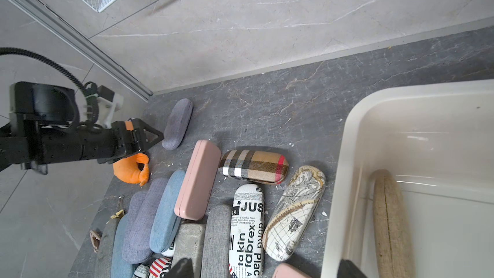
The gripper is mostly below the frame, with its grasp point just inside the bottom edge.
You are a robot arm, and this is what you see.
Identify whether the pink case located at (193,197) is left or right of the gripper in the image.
Left.
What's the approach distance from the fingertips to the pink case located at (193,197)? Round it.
26 cm.
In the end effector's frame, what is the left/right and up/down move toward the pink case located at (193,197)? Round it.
15 cm left, 16 cm down.
